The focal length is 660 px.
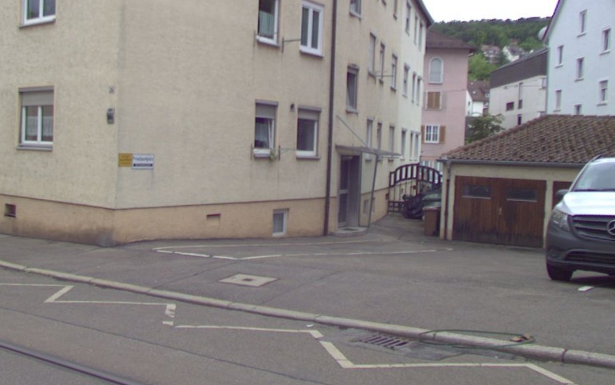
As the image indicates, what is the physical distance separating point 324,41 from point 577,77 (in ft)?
95.9

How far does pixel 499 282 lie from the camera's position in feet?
28.6

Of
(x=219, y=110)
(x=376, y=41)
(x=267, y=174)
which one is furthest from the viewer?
(x=376, y=41)

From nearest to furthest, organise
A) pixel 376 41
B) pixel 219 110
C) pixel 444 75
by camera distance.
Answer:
pixel 219 110 < pixel 376 41 < pixel 444 75

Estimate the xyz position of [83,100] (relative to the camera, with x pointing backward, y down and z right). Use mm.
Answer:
(-13120, -1855, -4668)

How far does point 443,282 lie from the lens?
8.87 meters

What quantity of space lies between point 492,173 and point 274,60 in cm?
810

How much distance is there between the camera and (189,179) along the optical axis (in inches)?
562

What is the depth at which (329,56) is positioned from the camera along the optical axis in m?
18.8

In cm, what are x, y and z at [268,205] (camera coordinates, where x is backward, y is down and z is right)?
(-1685, 33, -103)

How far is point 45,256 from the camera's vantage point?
11715mm

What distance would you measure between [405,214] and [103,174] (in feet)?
53.2

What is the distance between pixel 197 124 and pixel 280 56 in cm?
357

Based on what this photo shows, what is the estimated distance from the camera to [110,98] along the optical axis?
12596mm

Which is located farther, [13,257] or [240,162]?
[240,162]

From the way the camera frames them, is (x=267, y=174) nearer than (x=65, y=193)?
No

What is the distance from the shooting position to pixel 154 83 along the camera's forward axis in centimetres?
1324

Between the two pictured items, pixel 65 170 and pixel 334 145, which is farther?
pixel 334 145

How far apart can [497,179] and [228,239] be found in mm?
9304

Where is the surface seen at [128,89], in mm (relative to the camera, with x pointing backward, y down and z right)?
(-12653, -1998, -3556)

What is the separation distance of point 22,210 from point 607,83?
34.6 meters

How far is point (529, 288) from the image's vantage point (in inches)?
328

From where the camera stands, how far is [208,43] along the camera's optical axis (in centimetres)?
1454
